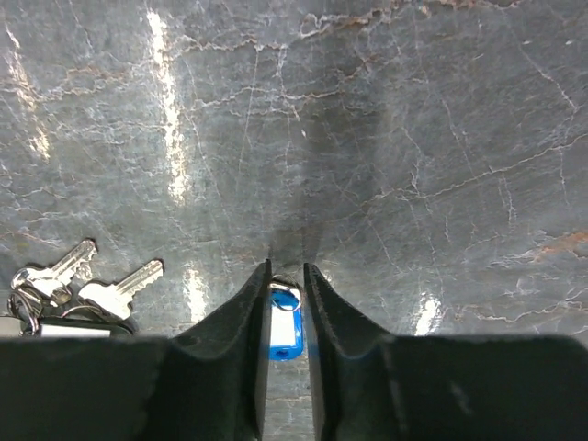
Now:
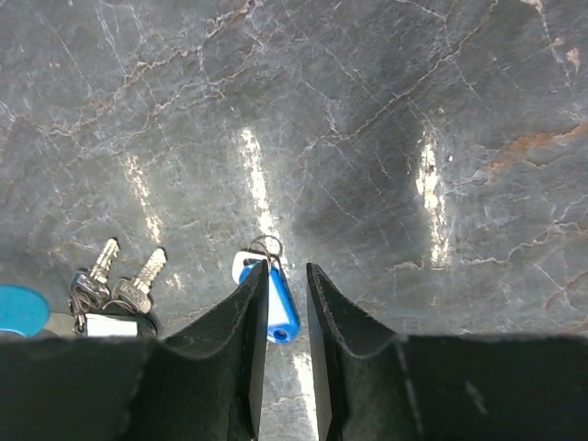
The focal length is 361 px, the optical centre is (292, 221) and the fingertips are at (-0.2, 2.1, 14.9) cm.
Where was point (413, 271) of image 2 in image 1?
[433, 318]
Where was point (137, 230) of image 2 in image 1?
[128, 235]
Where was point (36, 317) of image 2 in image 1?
out of view
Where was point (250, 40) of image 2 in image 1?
[356, 61]
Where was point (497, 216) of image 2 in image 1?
[525, 288]
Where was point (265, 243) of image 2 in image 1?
[292, 275]
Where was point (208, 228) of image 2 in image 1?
[228, 250]
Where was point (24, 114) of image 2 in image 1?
out of view
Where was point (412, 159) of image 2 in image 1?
[478, 229]
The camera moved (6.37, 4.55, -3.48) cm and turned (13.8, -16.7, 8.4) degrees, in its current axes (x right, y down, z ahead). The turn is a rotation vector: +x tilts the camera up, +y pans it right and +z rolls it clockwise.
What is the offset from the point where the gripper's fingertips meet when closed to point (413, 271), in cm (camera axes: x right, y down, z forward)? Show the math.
Same point in image 1: (433, 318)
Lens distortion: small
Corrected for the turn = (433, 318) rotated by (-13.8, 16.7, -8.4) degrees = (626, 413)
Shift in x = 626 - 413 = 213 px
Pixels from centre = 626 - 292 = 334 px
Depth = (focal length * move right - pixels from centre * move ahead) / shift = (361 * 6.37 - 334 * (-3.48)) / 213 = (2299.57 - (-1162.32)) / 213 = 3461.89 / 213 = 16.3 cm
Right of the camera = (x - centre x) * depth / focal length = (413 - 292) * 16.3 / 361 = 5.5 cm
Down from the camera = (y - centre y) * depth / focal length = (271 - 221) * 16.3 / 361 = 2.3 cm
From the fingertips = (right, down, depth) - fingertips = (5.5, 2.3, 16.3) - (-0.2, 2.1, 14.9) = (5.7, 0.2, 1.4) cm
Between the fingers? no
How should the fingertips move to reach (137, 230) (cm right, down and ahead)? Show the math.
Same point in image 1: (128, 235)
Lens distortion: small
Corrected for the turn = (128, 235) rotated by (-13.8, 16.7, -8.4) degrees = (249, 336)
Shift in x = 249 - 137 = 112 px
Pixels from centre = 249 - 292 = -43 px
Depth = (focal length * move right - pixels from centre * move ahead) / shift = (361 * 6.37 - (-43) * (-3.48)) / 112 = (2299.57 - 149.64) / 112 = 2149.93 / 112 = 19.2 cm
Right of the camera = (x - centre x) * depth / focal length = (137 - 292) * 19.2 / 361 = -8.2 cm
Down from the camera = (y - centre y) * depth / focal length = (230 - 221) * 19.2 / 361 = 0.5 cm
From the fingertips = (right, down, depth) - fingertips = (-8.2, 0.5, 19.2) - (-0.2, 2.1, 14.9) = (-8.0, -1.6, 4.3) cm
Between the fingers? no
